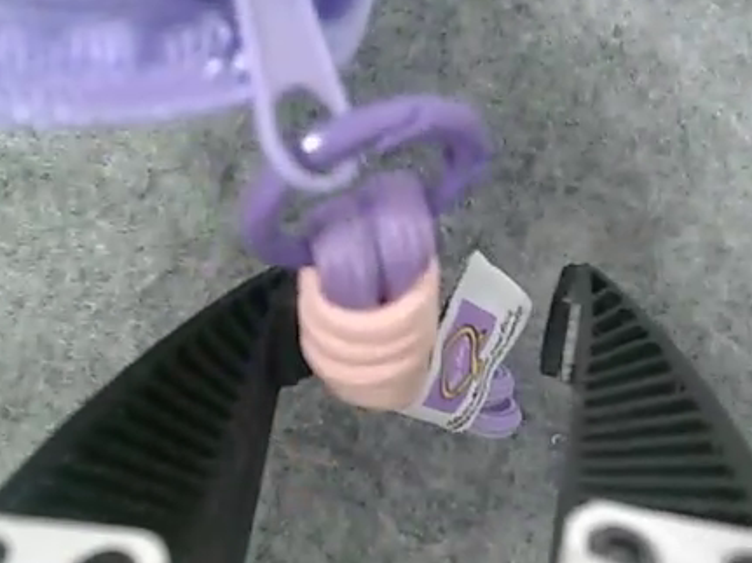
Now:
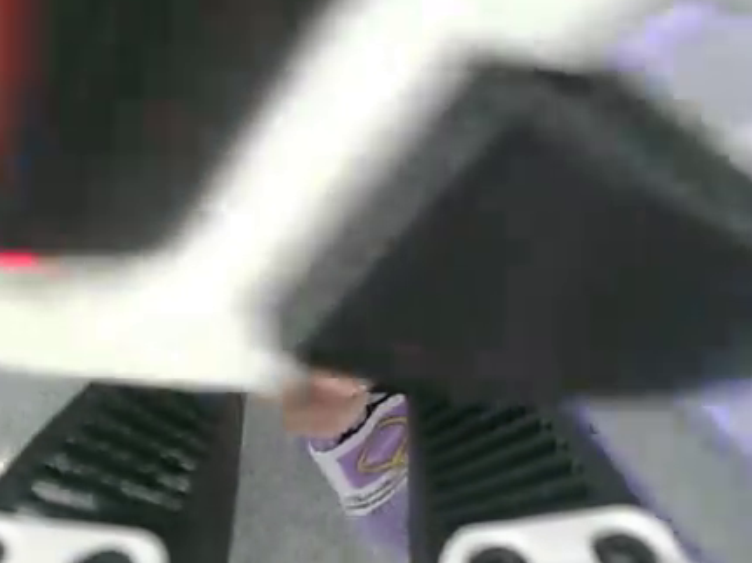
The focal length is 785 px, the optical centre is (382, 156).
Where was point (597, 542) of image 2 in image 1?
on the gripper
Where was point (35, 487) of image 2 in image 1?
on the gripper
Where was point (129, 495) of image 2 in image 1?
on the gripper
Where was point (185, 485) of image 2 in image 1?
on the gripper
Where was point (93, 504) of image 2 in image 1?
on the gripper
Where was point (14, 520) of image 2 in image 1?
on the gripper
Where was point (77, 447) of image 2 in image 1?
on the gripper
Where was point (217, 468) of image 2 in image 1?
on the gripper
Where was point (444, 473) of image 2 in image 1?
on the gripper
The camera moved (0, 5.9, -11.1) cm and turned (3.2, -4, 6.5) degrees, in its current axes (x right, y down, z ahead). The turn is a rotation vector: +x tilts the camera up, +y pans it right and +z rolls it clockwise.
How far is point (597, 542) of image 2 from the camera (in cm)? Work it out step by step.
In image 1: it moves with the camera, so can't triangulate
Depth ≈ 7.6 cm
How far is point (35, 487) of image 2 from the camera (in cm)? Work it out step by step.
In image 1: it moves with the camera, so can't triangulate
Depth ≈ 8.1 cm
